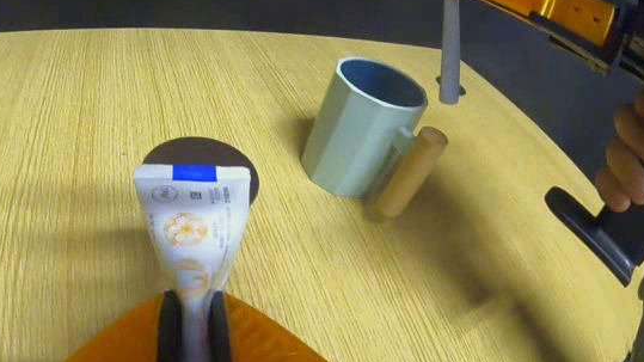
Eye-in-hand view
(1) How far does the camera sit from the spot at pixel column 419, row 202?
A) 0.894 meters
B) 0.429 meters
Solution: B)
(2) Quick one: depth of the spot at pixel column 48, row 351?
A) 0.190 meters
B) 0.329 meters
Solution: A)
(3) Does the spot at pixel column 182, row 65 appear deeper in the image than the spot at pixel column 18, row 172?
A) No
B) Yes
Solution: B)
(4) Report the depth value at the spot at pixel column 468, row 166.
A) 1.119 meters
B) 0.516 meters
Solution: B)
